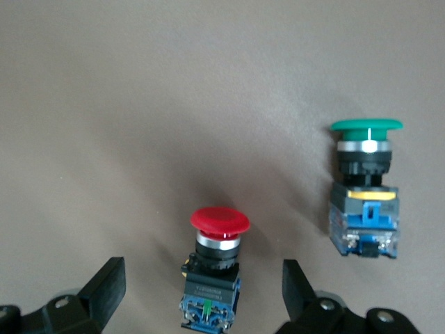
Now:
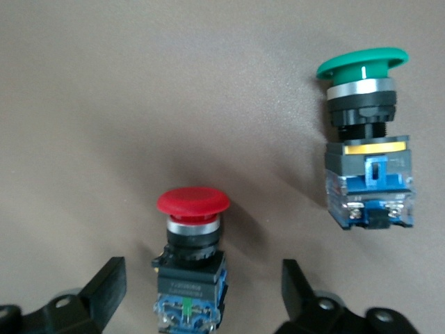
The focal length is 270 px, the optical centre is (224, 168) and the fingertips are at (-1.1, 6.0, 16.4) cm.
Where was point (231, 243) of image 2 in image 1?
[246, 256]
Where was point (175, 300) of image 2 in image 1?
[198, 301]
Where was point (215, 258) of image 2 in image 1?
[233, 268]
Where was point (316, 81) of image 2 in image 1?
[328, 130]
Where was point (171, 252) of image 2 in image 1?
[196, 260]
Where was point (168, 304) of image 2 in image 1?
[191, 303]
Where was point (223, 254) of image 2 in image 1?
[239, 265]
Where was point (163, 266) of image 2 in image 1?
[190, 271]
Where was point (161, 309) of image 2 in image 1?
[185, 307]
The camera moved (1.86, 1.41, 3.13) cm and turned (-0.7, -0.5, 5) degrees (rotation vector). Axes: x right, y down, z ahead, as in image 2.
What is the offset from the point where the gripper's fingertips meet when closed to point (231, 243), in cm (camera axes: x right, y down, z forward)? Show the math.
In image 1: (246, 256)
Lens distortion: small
With the camera's turn undone = (246, 256) rotated by (0.7, 0.5, -5) degrees = (256, 250)
Disparity in x = 256 - 231 = 25 px
Pixels from centre = 256 - 224 = 32 px
Depth = (focal length * move right - pixels from centre * move ahead) / disparity = (270 * 1.86 - 32 * 3.13) / 25 = (502.2 - 100.16) / 25 = 402.04 / 25 = 16.1 cm
Right of the camera = (x - centre x) * depth / focal length = (231 - 224) * 16.1 / 270 = 0.4 cm
Down from the camera = (y - centre y) * depth / focal length = (243 - 168) * 16.1 / 270 = 4.5 cm
Offset = (right, down, depth) - fingertips = (0.4, 4.5, 16.1) - (-1.1, 6.0, 16.4) = (1.5, -1.5, -0.3) cm
Is that point where the fingertips would close? maybe
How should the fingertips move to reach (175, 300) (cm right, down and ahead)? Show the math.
In image 1: (198, 301)
Lens distortion: small
With the camera's turn undone = (198, 301) rotated by (0.7, 0.5, -5) degrees = (212, 298)
Disparity in x = 212 - 175 = 37 px
Pixels from centre = 212 - 224 = -12 px
Depth = (focal length * move right - pixels from centre * move ahead) / disparity = (270 * 1.86 - (-12) * 3.13) / 37 = (502.2 - (-37.56)) / 37 = 539.76 / 37 = 14.6 cm
Right of the camera = (x - centre x) * depth / focal length = (175 - 224) * 14.6 / 270 = -2.6 cm
Down from the camera = (y - centre y) * depth / focal length = (300 - 168) * 14.6 / 270 = 7.1 cm
Offset = (right, down, depth) - fingertips = (-2.6, 7.1, 14.6) - (-1.1, 6.0, 16.4) = (-1.5, 1.1, -1.8) cm
Is that point where the fingertips would close? maybe
